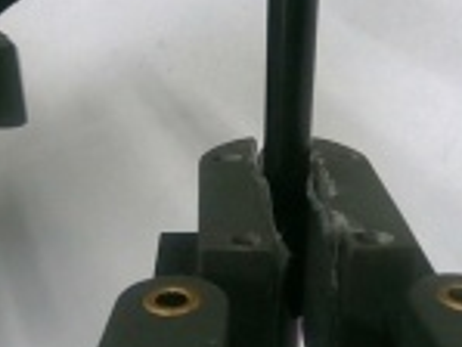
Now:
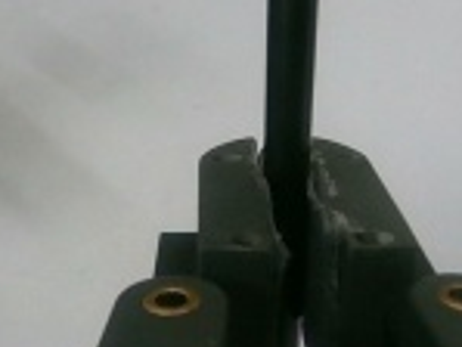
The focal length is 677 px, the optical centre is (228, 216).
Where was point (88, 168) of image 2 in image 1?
[325, 107]
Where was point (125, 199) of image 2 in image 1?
[381, 151]
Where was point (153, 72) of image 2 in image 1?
out of view
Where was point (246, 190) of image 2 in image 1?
on the gripper
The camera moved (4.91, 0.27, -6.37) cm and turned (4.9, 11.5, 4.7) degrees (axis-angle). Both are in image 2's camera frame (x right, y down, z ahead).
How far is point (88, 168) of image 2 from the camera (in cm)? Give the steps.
Match in image 1: (325, 107)
Lens distortion: small
Without the rotation = (325, 107) rotated by (-4.9, -11.5, -4.7) degrees = (181, 165)
Shift in x = 181 - 88 = 93 px
Pixels from centre = 181 - 228 = -47 px
Depth = (focal length · move right - pixels from centre · move ahead) / shift = (677 · 4.91 - (-47) · (-6.37)) / 93 = (3324.07 - 299.39) / 93 = 3024.68 / 93 = 32.5 cm
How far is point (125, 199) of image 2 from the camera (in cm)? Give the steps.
Match in image 1: (381, 151)
Lens distortion: small
Without the rotation = (381, 151) rotated by (-4.9, -11.5, -4.7) degrees = (239, 204)
Shift in x = 239 - 125 = 114 px
Pixels from centre = 239 - 228 = 11 px
Depth = (focal length · move right - pixels from centre · move ahead) / shift = (677 · 4.91 - 11 · (-6.37)) / 114 = (3324.07 - (-70.07)) / 114 = 3394.14 / 114 = 29.8 cm
